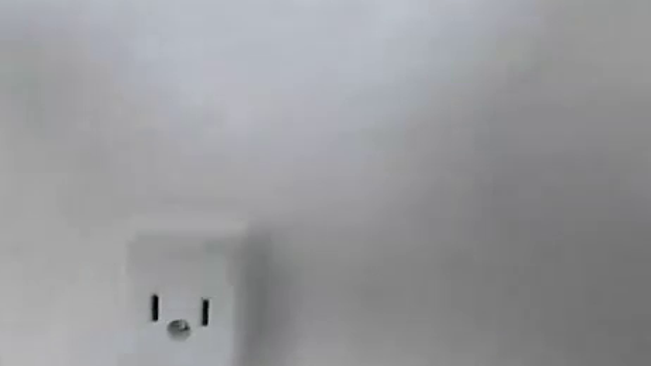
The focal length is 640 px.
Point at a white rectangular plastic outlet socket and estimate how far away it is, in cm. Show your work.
Location: (183, 270)
Endpoints: (129, 317), (241, 322)
Size in pixels = √((241 - 129)² + (322 - 317)²) = 112 px
Actual size ≈ 2.9 cm
Depth = focal length · actual size / size in pixels = 640 · 2.9 / 112 = 16.6 cm
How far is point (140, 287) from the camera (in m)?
0.16
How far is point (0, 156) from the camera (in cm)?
15.6
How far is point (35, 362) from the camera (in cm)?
17.2
